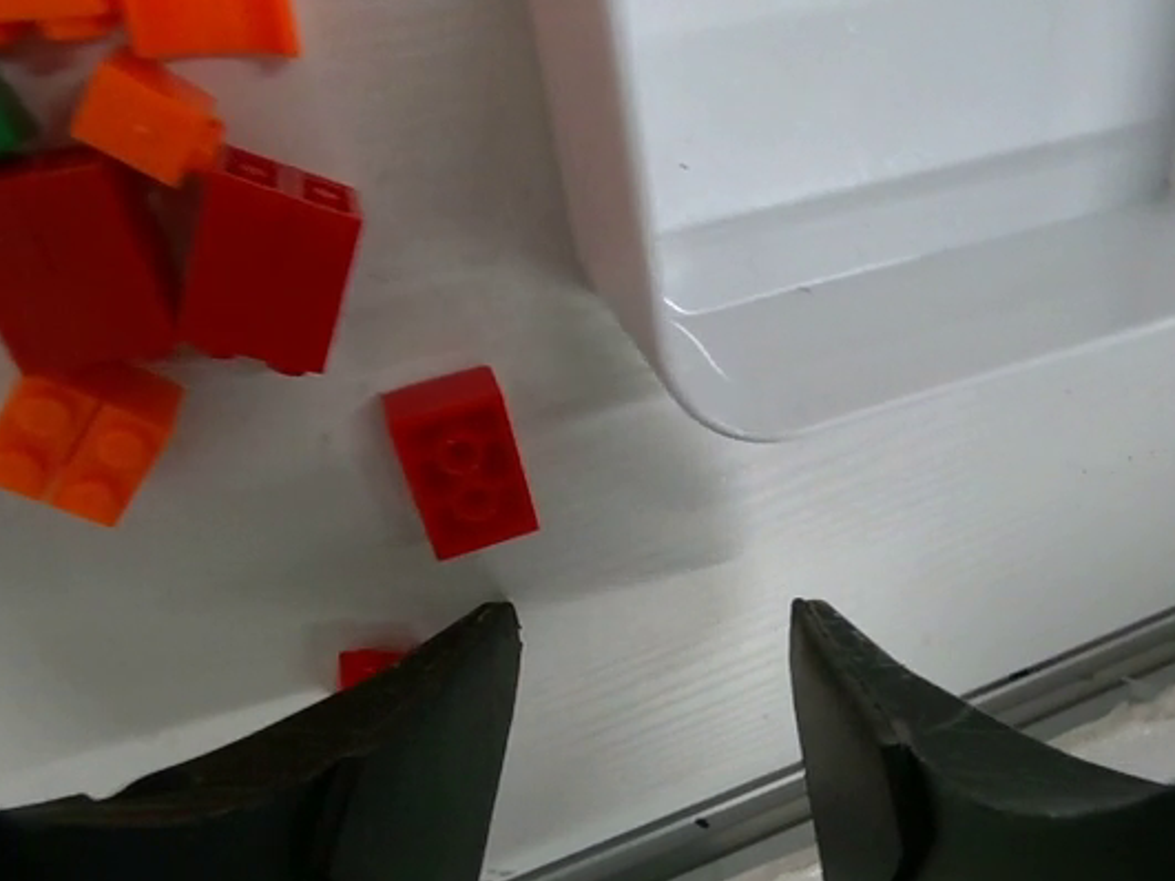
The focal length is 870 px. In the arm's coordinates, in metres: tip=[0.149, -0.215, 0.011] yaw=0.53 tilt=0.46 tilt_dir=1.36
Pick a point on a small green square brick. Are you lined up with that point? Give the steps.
Small green square brick: at (5, 133)
Going straight down, the gripper lands at: (631, 587)
Gap right in the picture ≈ -0.066 m
Gap up in the picture ≈ 0.081 m
Picture right, in the arm's axes = (cos(yaw), sin(yaw)) = (cos(0.53), sin(0.53)) = (0.863, 0.506)
Picture up, in the arm's axes = (-sin(yaw), cos(yaw)) = (-0.506, 0.863)
Move = gap right × picture right + gap up × picture up = -0.066 × (0.863, 0.506) + 0.081 × (-0.506, 0.863) = (-0.098, 0.037) m
Target = tip + move = (0.149, -0.215) + (-0.098, 0.037) = (0.051, -0.178) m
Length of the move = √((-0.098)² + 0.037²) = 0.105 m
Lined up (within 0.02 m)? 0.105 ≥ 0.02, so no
